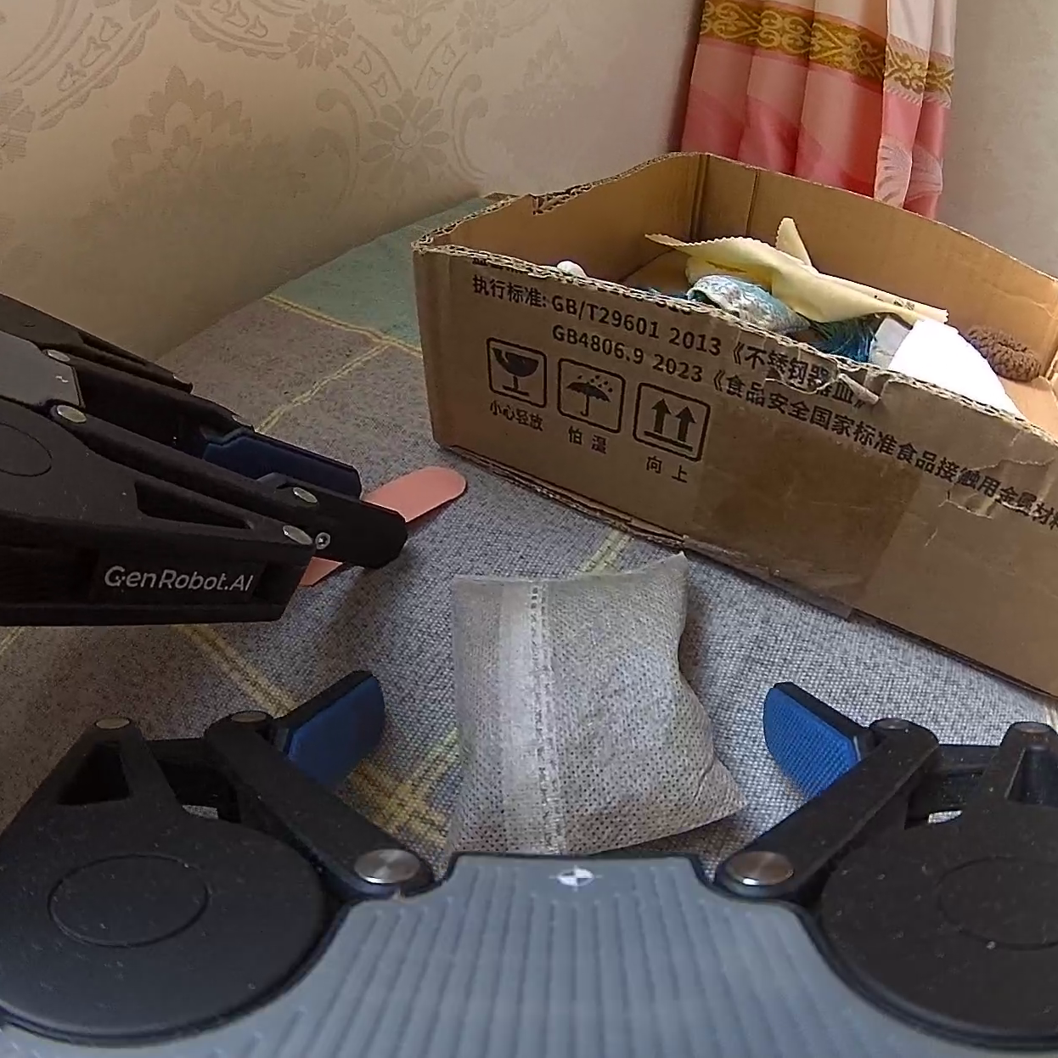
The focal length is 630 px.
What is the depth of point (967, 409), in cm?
11.9
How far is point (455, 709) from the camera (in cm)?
15.2
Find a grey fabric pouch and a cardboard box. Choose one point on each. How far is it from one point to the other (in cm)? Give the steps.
Grey fabric pouch: pixel (584, 730), depth ≈ 13.2 cm
Cardboard box: pixel (989, 534), depth ≈ 13.4 cm
Difference across the image ≈ 11.0 cm
Depth difference = 13.4 − 13.2 = 0.2 cm
Total distance = √(difference across the image² + depth difference²) = √(11.0² + 0.2²) = 11.0 cm
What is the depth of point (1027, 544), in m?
0.129
